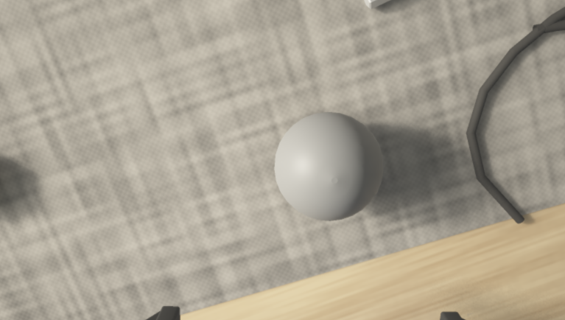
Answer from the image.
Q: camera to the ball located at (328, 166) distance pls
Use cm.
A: 13.6
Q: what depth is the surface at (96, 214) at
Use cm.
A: 18.1
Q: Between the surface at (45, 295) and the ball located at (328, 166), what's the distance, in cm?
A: 14.5
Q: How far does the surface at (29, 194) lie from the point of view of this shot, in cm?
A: 17.9
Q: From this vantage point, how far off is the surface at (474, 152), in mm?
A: 171
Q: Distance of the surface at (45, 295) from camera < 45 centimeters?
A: yes
